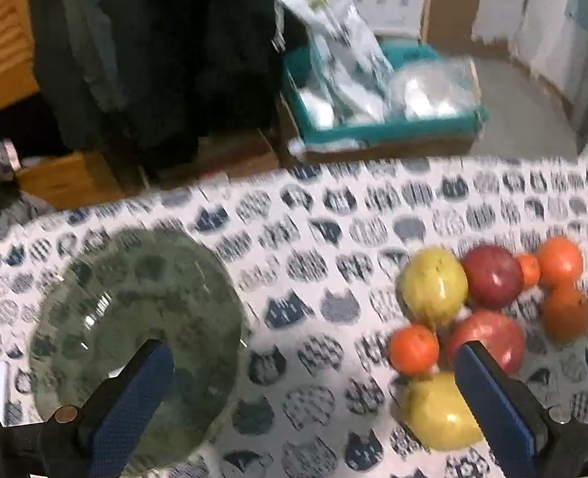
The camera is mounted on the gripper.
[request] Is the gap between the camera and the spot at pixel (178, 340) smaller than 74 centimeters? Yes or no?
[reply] yes
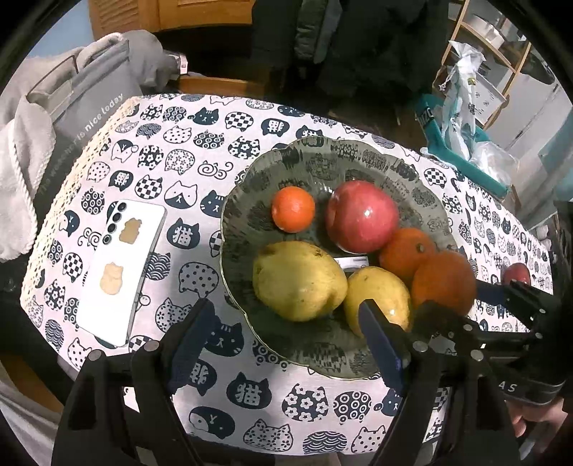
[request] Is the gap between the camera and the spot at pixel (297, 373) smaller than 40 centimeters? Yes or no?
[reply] yes
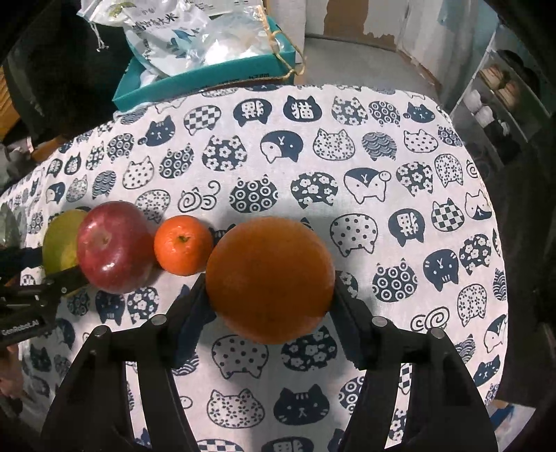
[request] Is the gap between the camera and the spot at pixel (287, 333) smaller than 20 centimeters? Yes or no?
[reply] yes
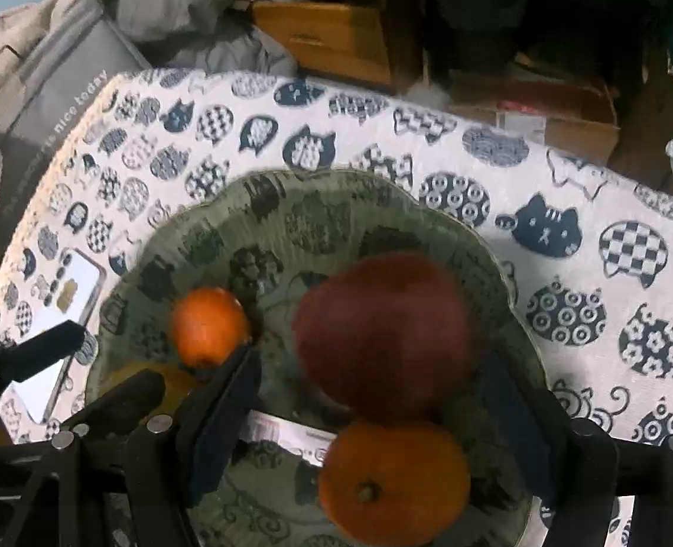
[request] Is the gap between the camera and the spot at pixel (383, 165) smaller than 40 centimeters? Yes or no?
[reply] yes
